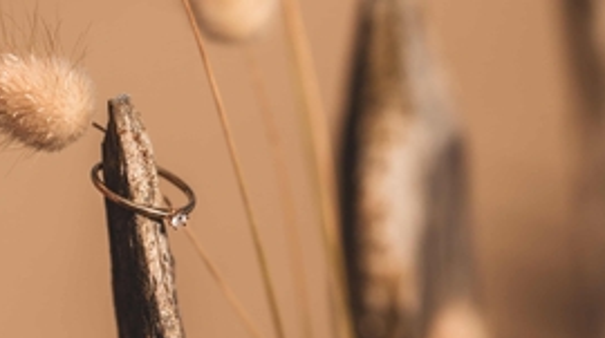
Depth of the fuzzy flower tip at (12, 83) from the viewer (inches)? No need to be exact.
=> 9 in, roughly.
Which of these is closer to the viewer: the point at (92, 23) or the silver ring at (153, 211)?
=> The nearer one is the silver ring at (153, 211).
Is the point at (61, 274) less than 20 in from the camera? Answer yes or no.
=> yes
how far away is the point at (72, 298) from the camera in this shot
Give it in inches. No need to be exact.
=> Roughly 14 in from the viewpoint.
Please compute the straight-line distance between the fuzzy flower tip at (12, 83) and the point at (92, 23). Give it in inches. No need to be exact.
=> Straight line: 4 in.
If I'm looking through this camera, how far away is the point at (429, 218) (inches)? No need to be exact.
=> Around 9 in.
